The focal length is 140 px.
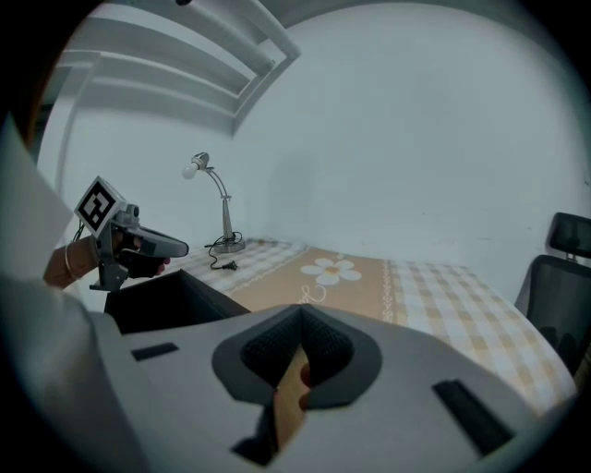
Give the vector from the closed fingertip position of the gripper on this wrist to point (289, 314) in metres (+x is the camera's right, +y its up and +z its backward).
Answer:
(0.000, 0.000, 0.021)

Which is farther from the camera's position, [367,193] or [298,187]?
[298,187]

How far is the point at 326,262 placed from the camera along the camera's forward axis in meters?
0.456

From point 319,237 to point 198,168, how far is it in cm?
54.0

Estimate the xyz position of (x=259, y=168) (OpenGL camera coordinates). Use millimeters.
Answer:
(-216, 365, -696)

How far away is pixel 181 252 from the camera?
19.1cm

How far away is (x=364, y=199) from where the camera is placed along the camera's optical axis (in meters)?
0.477

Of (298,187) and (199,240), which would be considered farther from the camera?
(199,240)

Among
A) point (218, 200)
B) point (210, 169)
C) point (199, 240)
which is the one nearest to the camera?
point (210, 169)

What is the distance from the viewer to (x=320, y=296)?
278 millimetres

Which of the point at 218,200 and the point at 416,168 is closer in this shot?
the point at 416,168

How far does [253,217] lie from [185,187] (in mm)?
419

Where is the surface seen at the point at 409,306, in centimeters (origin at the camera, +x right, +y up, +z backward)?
(21.6, -13.9, -21.3)

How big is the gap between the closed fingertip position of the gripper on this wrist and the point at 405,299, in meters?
0.275

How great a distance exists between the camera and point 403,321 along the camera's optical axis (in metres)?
0.182

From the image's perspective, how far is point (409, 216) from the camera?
0.408 meters

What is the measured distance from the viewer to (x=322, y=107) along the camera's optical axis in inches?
18.79

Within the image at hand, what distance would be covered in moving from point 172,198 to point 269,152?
0.557m

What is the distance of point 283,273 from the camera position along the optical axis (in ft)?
1.264

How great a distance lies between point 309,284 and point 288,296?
0.069 m

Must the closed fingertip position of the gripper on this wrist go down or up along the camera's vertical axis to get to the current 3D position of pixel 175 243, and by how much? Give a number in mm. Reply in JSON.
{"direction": "up", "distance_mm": 40}

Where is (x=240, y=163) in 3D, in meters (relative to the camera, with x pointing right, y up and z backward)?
(-0.367, 0.452, -0.767)

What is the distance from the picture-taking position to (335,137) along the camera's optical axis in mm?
482

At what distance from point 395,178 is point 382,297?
40.0cm

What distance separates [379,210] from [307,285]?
14.54 inches

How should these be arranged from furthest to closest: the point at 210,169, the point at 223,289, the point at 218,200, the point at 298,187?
the point at 218,200, the point at 298,187, the point at 210,169, the point at 223,289

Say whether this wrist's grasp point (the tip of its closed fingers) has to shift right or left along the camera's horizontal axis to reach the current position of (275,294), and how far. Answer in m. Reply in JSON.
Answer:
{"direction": "left", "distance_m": 0.046}
